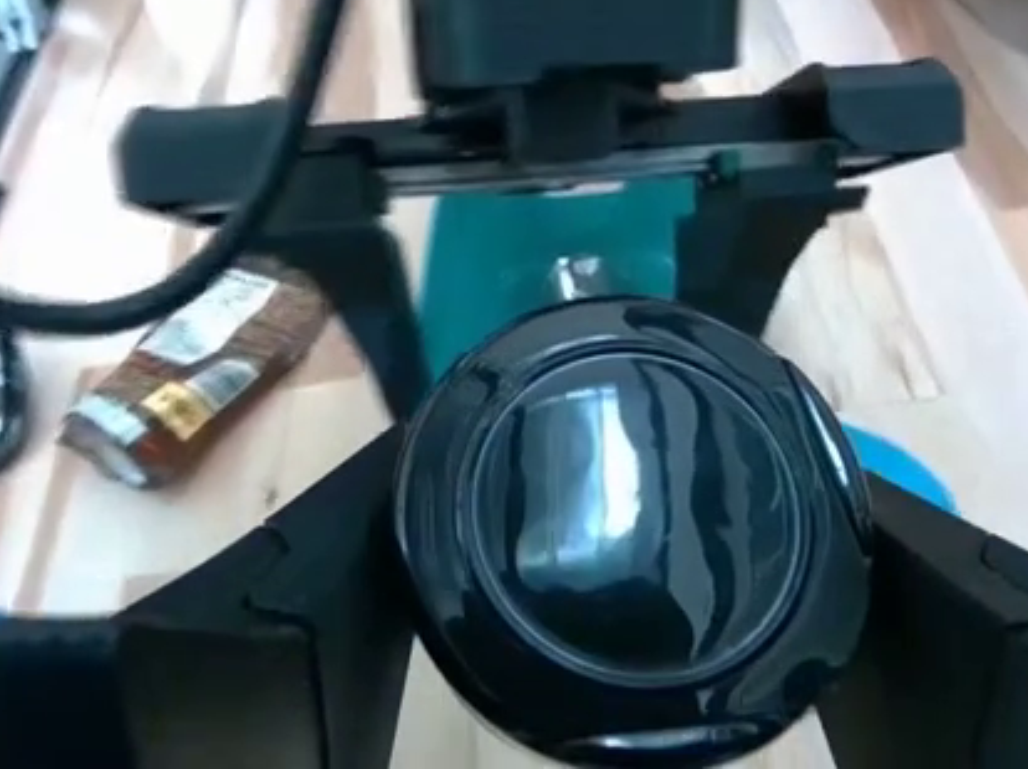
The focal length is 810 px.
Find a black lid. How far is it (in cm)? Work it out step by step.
Position in the image: (626, 534)
Edges: (398, 530), (852, 530)
Size in pixels = 852 - 398 = 454 px
Real size ≈ 4.3 cm
Depth = focal length × real size / size in pixels = 810 × 4.3 / 454 = 7.7 cm
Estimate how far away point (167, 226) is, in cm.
40.7
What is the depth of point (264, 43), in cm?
48.5
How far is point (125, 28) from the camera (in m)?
0.522
